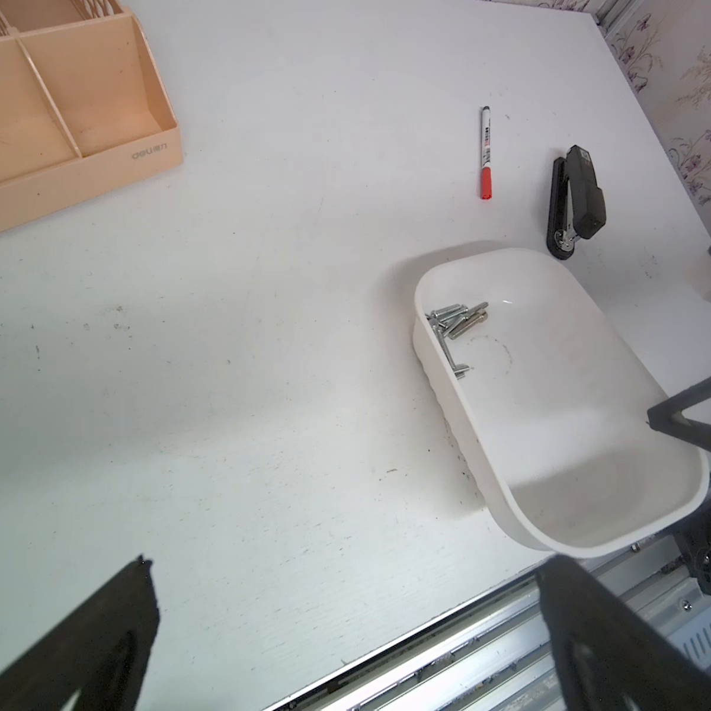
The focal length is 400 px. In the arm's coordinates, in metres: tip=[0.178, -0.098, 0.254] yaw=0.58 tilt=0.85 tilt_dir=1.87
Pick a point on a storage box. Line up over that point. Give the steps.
Storage box: pixel (2, 112)
Going straight down, the gripper lands at: (262, 524)
Error right in the image: about -0.221 m
Error up in the image: about 0.281 m
Image right, in the arm's axes = (cos(yaw), sin(yaw)) = (cos(0.58), sin(0.58)) = (0.836, 0.548)
Image up, in the arm's axes = (-sin(yaw), cos(yaw)) = (-0.548, 0.836)
Move = error right * image right + error up * image up = -0.221 * (0.836, 0.548) + 0.281 * (-0.548, 0.836) = (-0.339, 0.114) m
New position = tip + move = (0.178, -0.098) + (-0.339, 0.114) = (-0.161, 0.016) m
Length of the move = sqrt((-0.339)^2 + 0.114^2) = 0.358 m
Already lined up (within 0.02 m)? 0.358 >= 0.02, so no
